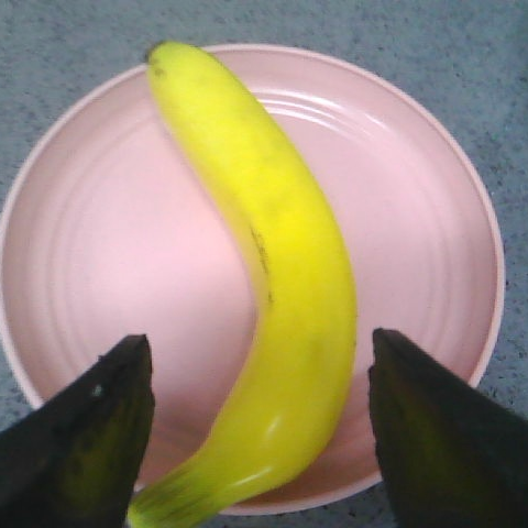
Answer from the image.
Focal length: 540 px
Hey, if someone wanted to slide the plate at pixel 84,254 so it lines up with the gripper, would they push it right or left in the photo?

right

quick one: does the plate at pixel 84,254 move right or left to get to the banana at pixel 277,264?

right

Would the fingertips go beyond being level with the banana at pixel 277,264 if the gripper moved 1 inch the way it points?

no

